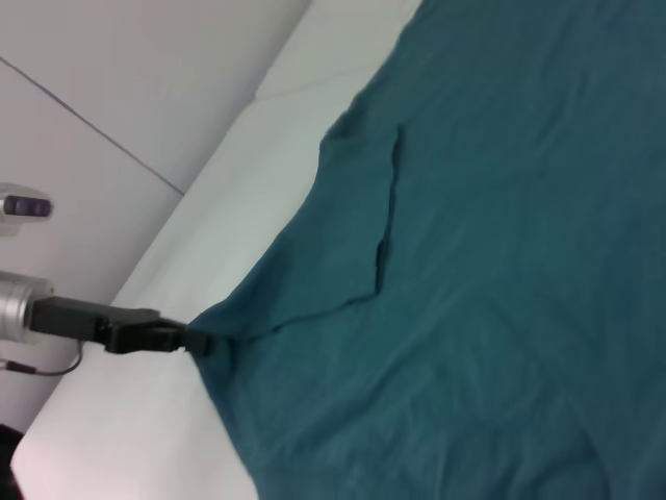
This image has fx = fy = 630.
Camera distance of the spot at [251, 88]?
about 1.004 metres
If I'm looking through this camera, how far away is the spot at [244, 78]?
about 0.995 metres
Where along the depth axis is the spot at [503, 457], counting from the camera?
about 0.311 metres
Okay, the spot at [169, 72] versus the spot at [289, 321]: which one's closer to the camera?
the spot at [289, 321]
